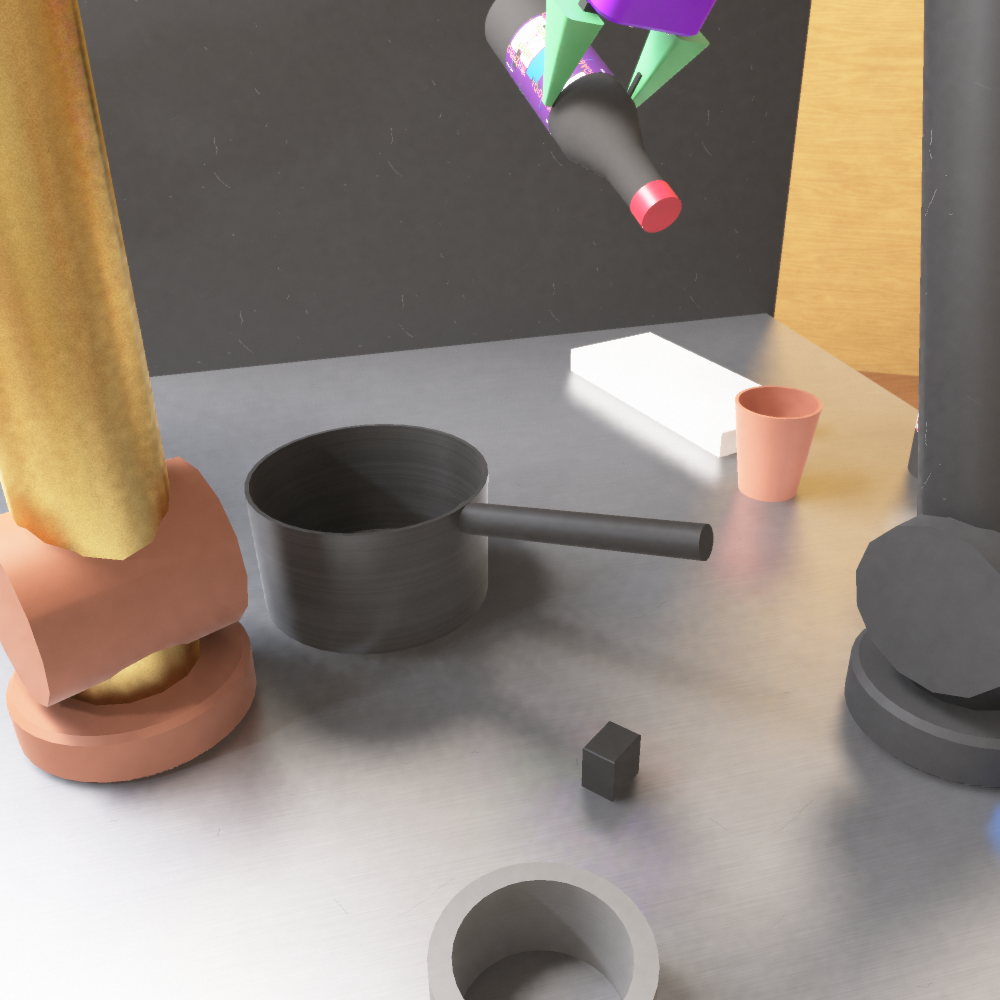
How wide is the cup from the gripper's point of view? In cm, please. 5.9
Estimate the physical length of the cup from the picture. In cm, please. 10.1
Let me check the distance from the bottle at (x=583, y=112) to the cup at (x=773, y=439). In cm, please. 30.1
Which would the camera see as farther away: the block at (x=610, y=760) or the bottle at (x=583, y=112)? bottle
